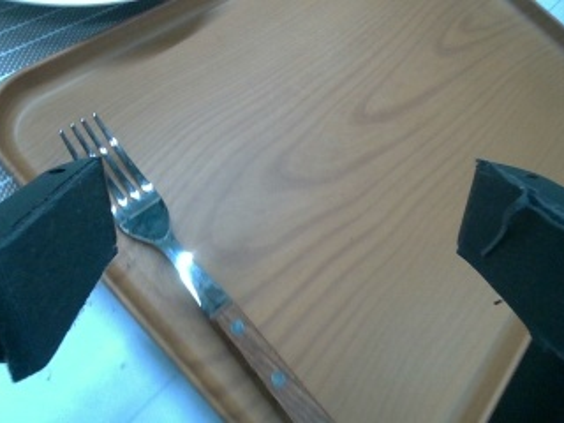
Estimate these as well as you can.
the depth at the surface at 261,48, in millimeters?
233
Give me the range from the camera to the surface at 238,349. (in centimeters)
16.6
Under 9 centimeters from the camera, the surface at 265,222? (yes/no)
No
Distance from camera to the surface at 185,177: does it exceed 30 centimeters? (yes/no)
No
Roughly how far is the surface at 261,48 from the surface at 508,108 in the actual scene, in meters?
0.180
